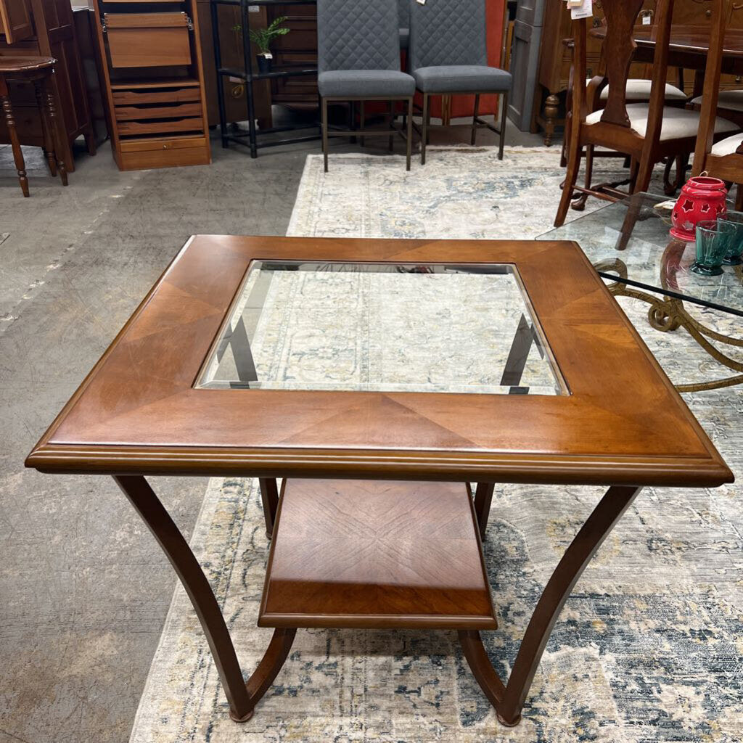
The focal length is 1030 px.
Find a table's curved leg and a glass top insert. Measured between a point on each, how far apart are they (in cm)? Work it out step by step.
Table's curved leg: pixel (194, 590), depth ≈ 127.1 cm
Glass top insert: pixel (382, 332), depth ≈ 141.5 cm
Difference across the image ≈ 40.1 cm
Depth difference = 141.5 - 127.1 = 14.4 cm
Distance = √(difference across the image² + depth difference²) = √(40.1² + 14.4²) = 42.6 cm
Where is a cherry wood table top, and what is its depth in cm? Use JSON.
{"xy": [369, 423], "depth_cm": 115.5}
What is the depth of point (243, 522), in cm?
171.2
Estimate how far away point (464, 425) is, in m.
1.151
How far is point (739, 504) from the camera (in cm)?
176.2
